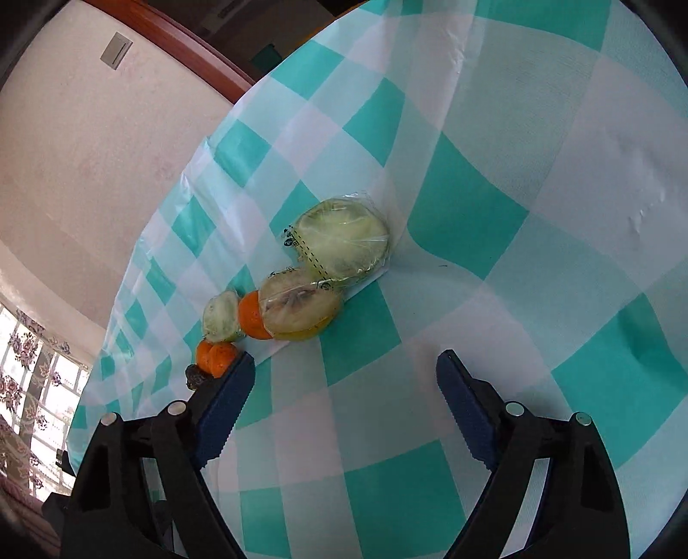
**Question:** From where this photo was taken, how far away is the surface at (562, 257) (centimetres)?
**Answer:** about 7.1 cm

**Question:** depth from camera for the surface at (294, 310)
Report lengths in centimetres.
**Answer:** about 17.5 cm

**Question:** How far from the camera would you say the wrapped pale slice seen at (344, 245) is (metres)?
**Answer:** about 0.162 m

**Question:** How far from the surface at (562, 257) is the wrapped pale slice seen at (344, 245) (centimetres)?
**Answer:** about 12.1 cm

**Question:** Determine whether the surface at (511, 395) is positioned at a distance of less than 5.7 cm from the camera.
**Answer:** no

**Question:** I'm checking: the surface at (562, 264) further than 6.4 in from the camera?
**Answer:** no

